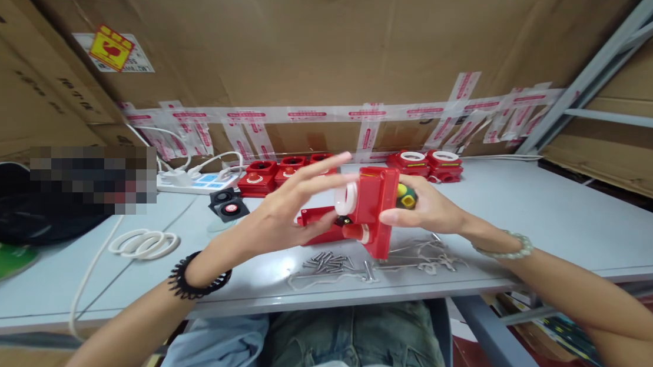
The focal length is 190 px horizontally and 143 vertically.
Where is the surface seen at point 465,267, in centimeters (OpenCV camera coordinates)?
(18.8, 14.9, 25.6)

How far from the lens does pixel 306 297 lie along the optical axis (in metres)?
0.233

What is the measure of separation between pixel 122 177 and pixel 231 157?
0.228 m

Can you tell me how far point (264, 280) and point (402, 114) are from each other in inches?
18.86

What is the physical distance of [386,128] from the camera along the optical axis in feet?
1.444

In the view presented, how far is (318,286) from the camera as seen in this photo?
243 mm

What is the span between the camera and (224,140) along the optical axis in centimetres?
46.2

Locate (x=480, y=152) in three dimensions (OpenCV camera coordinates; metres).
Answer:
(0.483, -0.129, 0.568)

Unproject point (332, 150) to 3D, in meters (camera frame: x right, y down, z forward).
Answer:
(0.017, -0.118, 0.500)

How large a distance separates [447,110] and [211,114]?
53.2 cm

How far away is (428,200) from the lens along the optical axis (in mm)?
187

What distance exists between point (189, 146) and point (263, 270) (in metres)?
0.449

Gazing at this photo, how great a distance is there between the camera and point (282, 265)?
0.895ft

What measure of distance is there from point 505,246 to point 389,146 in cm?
38.7

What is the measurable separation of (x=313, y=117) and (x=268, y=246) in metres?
0.357

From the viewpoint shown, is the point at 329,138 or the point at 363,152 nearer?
the point at 329,138

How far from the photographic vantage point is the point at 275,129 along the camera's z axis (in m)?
0.433

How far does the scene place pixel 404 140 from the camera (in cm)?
48.5

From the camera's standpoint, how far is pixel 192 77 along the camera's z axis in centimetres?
35.3
